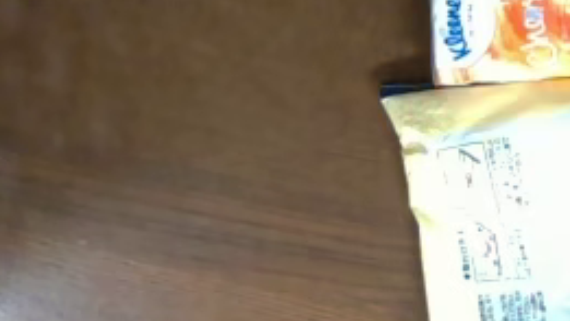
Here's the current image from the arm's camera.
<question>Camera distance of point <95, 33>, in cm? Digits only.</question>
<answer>32.6</answer>
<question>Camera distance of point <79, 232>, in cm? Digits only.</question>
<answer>34.7</answer>
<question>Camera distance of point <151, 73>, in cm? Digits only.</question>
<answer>32.4</answer>
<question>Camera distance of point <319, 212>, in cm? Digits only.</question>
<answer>32.1</answer>
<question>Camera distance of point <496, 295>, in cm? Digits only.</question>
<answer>26.9</answer>
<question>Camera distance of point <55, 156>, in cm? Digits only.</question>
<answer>34.2</answer>
